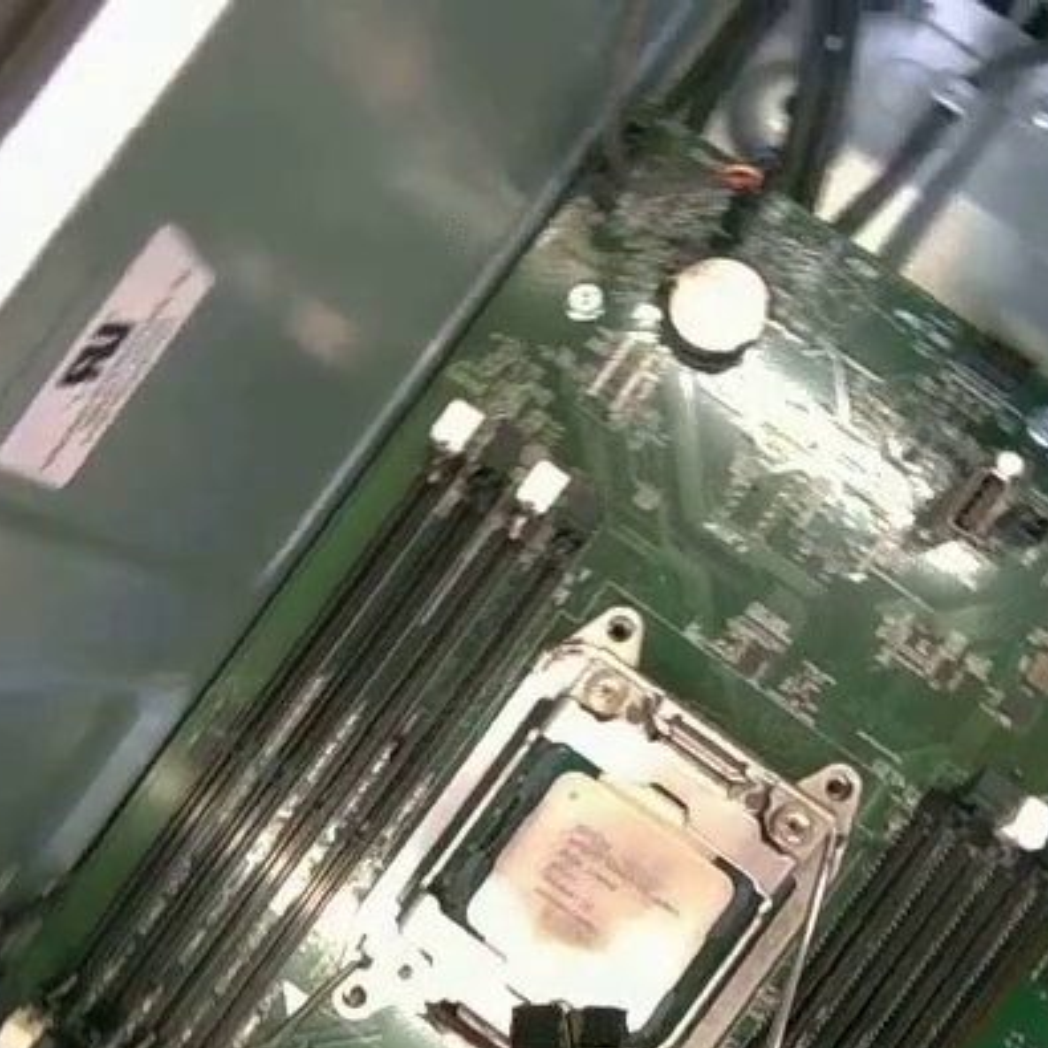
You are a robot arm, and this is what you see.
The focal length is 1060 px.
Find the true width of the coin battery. roughly 23 millimetres
